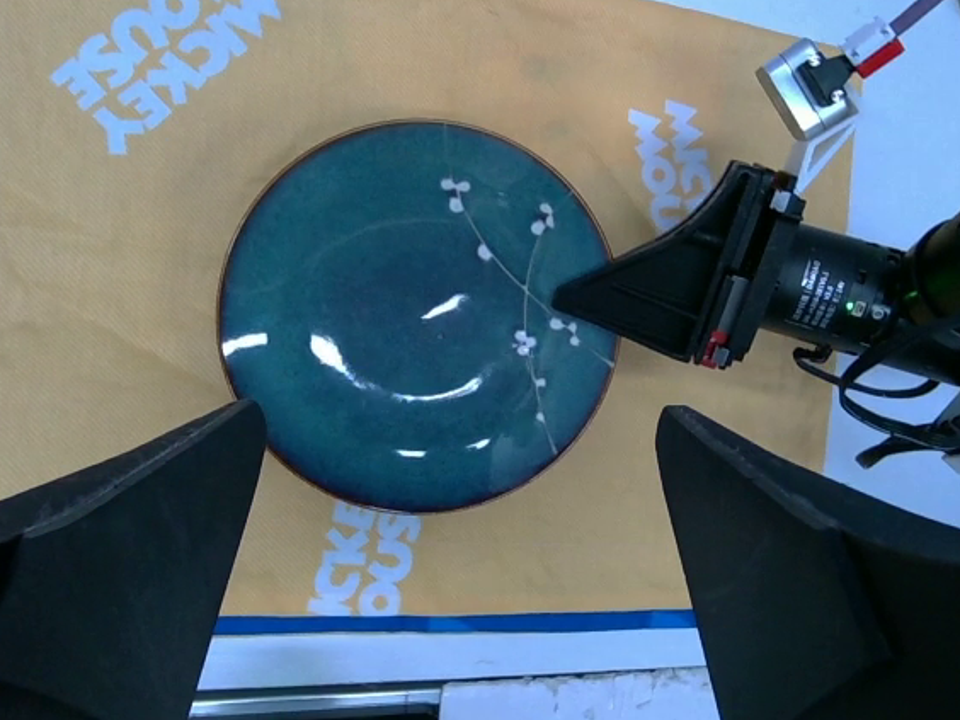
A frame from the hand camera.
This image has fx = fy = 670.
Q: Does the blue plate surpass 40 cm in width? Answer yes or no.
A: No
Q: Report the depth value at the blue plate. (Unit: cm)
A: 36.6 cm
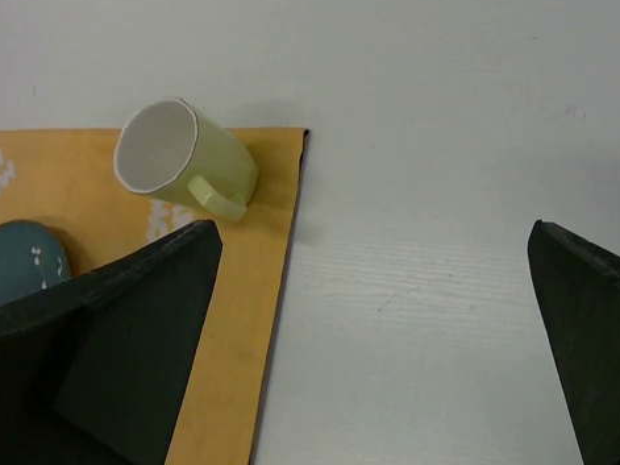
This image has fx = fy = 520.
Q: Does the cup surpass 16 cm in width? Answer yes or no.
A: No
Q: Report the depth value at the orange-yellow placemat. (Unit: cm)
A: 60.1 cm
